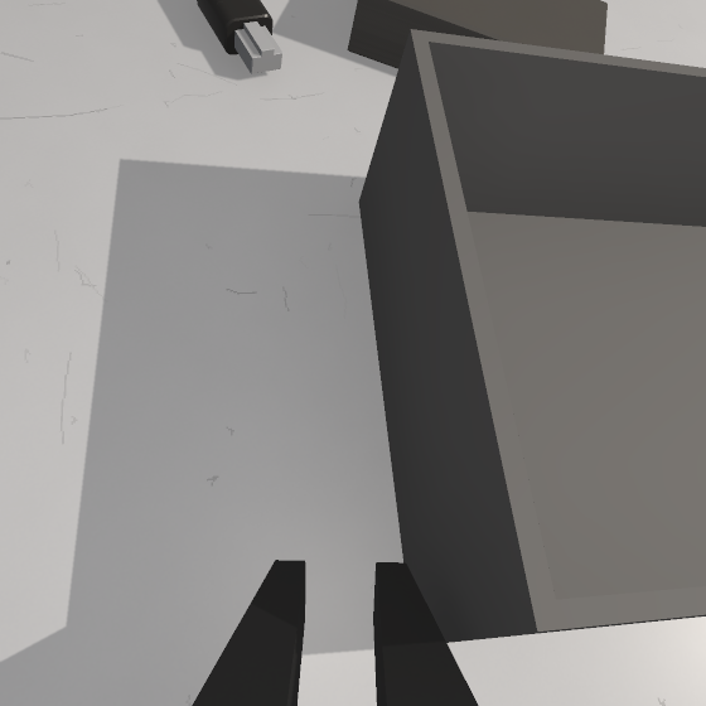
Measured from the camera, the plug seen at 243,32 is 21 cm away.
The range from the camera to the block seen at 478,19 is 21 cm.
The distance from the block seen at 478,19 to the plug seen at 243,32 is 8 cm.
